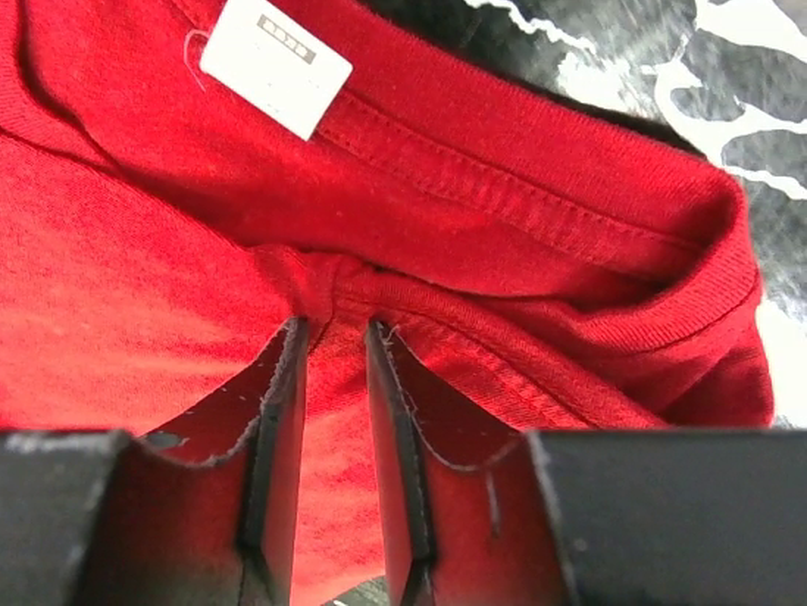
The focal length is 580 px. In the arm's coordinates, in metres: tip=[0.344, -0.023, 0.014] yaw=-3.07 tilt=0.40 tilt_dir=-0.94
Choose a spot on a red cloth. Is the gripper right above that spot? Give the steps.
Red cloth: at (96, 230)
Where the gripper would land: (338, 326)
Error right in the picture ≈ -0.063 m
Error up in the picture ≈ 0.024 m
Picture right, in the arm's axes = (cos(yaw), sin(yaw)) = (cos(-3.07), sin(-3.07)) = (-0.997, -0.072)
Picture up, in the arm's axes = (-sin(yaw), cos(yaw)) = (0.072, -0.997)
Move = error right × picture right + error up × picture up = -0.063 × (-0.997, -0.072) + 0.024 × (0.072, -0.997) = (0.065, -0.019) m
Target = tip + move = (0.344, -0.023) + (0.065, -0.019) = (0.409, -0.042) m
Distance to move = √(0.065² + (-0.019)²) = 0.068 m
Lined up (within 0.02 m)? 0.068 ≥ 0.02, so no
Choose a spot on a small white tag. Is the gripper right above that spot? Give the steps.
Small white tag: at (259, 53)
Where the gripper would land: (338, 326)
Error right in the picture ≈ -0.015 m
Error up in the picture ≈ 0.068 m
Picture right, in the arm's axes = (cos(yaw), sin(yaw)) = (cos(-3.07), sin(-3.07)) = (-0.997, -0.072)
Picture up, in the arm's axes = (-sin(yaw), cos(yaw)) = (0.072, -0.997)
Move = error right × picture right + error up × picture up = -0.015 × (-0.997, -0.072) + 0.068 × (0.072, -0.997) = (0.020, -0.067) m
Target = tip + move = (0.344, -0.023) + (0.020, -0.067) = (0.364, -0.090) m
Distance to move = √(0.020² + (-0.067)²) = 0.070 m
Lined up (within 0.02 m)? 0.070 ≥ 0.02, so no
